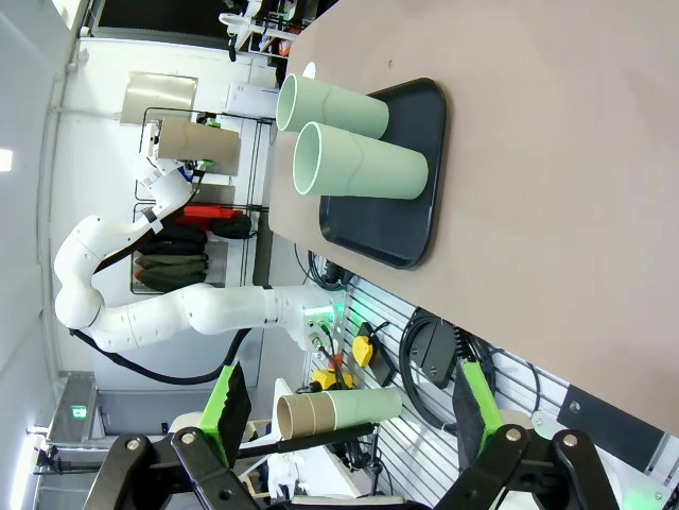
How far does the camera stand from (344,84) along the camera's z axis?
713 mm

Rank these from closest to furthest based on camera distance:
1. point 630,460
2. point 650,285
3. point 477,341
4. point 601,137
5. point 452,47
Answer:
1. point 650,285
2. point 601,137
3. point 630,460
4. point 452,47
5. point 477,341

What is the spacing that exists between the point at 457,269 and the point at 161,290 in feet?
13.60

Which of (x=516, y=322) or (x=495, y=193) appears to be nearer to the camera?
(x=516, y=322)

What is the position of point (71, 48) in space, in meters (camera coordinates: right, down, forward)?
(-2.909, -2.309, 2.922)

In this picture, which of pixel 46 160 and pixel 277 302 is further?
pixel 46 160

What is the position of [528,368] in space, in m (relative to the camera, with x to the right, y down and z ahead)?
(0.268, 0.150, 0.491)

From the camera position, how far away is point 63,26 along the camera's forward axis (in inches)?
98.45

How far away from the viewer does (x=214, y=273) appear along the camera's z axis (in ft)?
14.26

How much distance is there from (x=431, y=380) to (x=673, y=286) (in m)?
0.50

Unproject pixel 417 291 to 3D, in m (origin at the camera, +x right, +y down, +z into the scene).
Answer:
(0.101, 0.038, 0.502)

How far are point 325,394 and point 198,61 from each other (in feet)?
13.94

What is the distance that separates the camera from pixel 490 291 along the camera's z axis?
0.39m

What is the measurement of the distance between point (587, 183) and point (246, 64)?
4493 millimetres

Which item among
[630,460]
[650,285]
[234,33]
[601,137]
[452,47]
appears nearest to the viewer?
[650,285]

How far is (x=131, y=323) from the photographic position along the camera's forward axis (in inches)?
32.61

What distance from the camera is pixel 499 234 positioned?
1.247 ft

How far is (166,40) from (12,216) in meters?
2.55

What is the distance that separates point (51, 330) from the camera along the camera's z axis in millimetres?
3729

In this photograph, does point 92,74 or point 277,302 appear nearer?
point 277,302

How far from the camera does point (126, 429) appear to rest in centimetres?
451.2

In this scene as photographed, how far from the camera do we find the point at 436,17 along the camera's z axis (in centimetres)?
45.6

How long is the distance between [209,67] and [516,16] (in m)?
4.31
